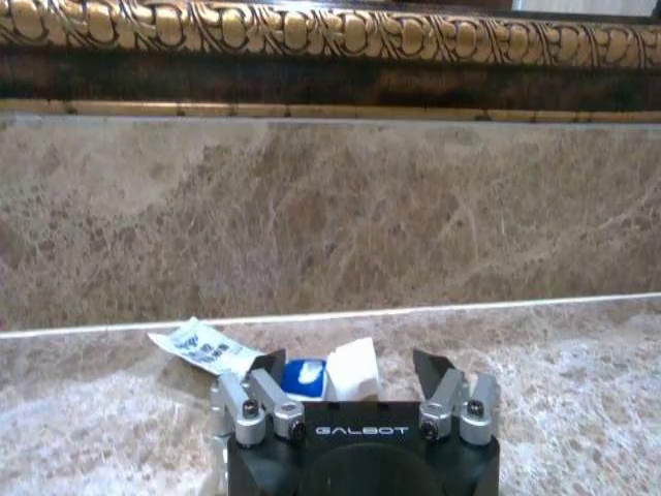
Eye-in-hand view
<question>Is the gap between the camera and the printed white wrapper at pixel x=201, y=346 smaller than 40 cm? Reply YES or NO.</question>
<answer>YES</answer>
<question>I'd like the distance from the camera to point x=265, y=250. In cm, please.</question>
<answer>27 cm</answer>
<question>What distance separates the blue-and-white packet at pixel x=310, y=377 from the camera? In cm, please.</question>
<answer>21 cm</answer>
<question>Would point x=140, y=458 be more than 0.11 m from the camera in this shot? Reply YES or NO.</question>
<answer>YES</answer>
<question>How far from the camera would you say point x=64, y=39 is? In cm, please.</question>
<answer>20 cm</answer>
